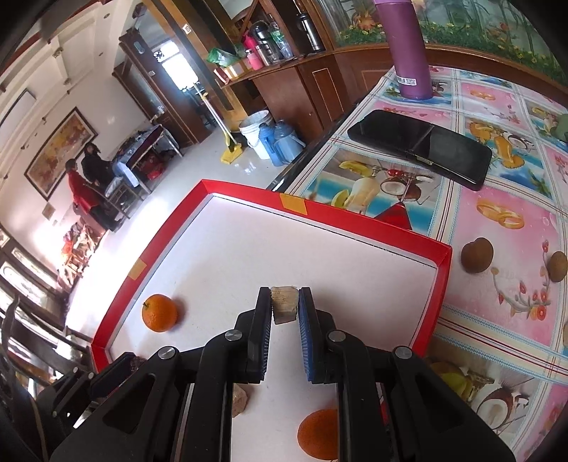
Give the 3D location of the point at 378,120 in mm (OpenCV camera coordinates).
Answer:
(122, -148, 229)

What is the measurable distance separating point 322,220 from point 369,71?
1252 mm

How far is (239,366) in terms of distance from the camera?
0.223ft

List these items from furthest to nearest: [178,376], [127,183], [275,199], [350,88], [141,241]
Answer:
[127,183], [141,241], [350,88], [275,199], [178,376]

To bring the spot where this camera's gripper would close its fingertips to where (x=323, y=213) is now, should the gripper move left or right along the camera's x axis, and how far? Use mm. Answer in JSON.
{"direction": "right", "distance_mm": 30}

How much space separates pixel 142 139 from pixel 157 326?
12.006 feet

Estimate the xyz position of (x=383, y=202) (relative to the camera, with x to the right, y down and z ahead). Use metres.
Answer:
(0.091, -0.032, 0.181)

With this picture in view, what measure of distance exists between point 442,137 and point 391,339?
0.214m

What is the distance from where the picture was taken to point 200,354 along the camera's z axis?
0.237 feet

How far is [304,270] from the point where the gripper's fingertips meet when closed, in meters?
0.038

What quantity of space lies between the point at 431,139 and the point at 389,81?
0.225 meters

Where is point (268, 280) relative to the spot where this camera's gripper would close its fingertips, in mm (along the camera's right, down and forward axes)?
(-12, -3, 39)

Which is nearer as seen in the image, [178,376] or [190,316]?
[178,376]

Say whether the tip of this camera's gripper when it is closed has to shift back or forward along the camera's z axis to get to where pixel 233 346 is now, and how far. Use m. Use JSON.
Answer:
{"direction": "back", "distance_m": 0.057}

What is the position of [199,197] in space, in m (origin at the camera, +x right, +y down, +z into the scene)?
(-0.101, -0.048, 0.251)

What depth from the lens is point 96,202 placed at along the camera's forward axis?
256.7 cm

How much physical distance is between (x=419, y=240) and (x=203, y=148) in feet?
11.001

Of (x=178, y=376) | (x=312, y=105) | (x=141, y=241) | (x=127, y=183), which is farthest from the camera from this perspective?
(x=127, y=183)

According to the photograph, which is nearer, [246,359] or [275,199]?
[246,359]

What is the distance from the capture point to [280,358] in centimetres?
13.0

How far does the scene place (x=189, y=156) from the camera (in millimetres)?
3015

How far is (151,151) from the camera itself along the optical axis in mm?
3134

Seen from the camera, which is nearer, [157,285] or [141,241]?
[157,285]

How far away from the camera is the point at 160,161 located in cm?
330.1

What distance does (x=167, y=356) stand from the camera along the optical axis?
0.203 ft

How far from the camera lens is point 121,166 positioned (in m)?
2.529

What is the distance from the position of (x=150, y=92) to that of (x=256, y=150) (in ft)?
10.256
